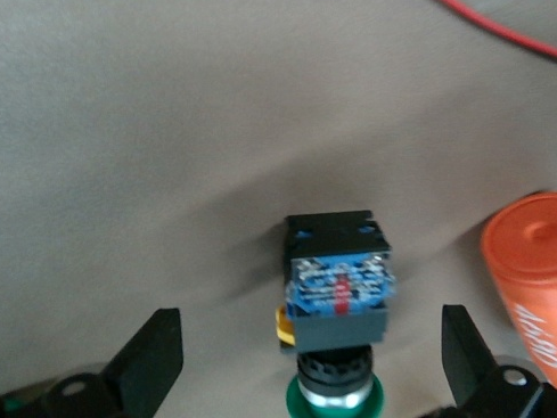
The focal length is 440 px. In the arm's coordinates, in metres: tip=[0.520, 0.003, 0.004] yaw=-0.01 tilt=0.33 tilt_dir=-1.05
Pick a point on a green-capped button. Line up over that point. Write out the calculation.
Green-capped button: pixel (336, 311)
Spot straight below the gripper: (314, 316)
Gap right in the picture ≈ 0.007 m
Gap up in the picture ≈ 0.013 m
Picture right, in the arm's axes = (cos(yaw), sin(yaw)) = (cos(-0.01), sin(-0.01)) = (1.000, -0.010)
Picture up, in the arm's axes = (-sin(yaw), cos(yaw)) = (0.010, 1.000)
Move = gap right * picture right + gap up * picture up = 0.007 * (1.000, -0.010) + 0.013 * (0.010, 1.000) = (0.007, 0.013) m
New position = tip + move = (0.520, 0.003) + (0.007, 0.013) = (0.527, 0.016) m
Length of the move = sqrt(0.007^2 + 0.013^2) = 0.015 m
Lined up to begin with (within 0.02 m)? 0.015 < 0.02, so yes
